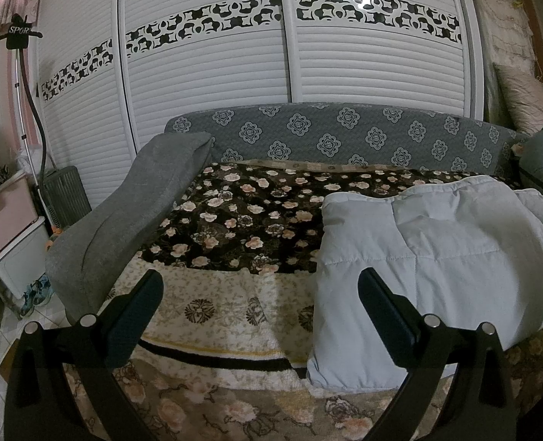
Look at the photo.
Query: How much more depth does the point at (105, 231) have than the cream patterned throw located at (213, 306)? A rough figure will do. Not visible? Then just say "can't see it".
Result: 5cm
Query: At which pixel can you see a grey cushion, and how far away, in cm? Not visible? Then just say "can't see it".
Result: (125, 221), 41cm
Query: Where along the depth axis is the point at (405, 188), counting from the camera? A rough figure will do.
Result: 64cm
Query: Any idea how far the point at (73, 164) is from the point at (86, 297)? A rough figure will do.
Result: 119cm
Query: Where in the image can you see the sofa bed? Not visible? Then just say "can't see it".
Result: (336, 141)
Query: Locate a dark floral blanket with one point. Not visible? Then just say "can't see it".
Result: (244, 214)
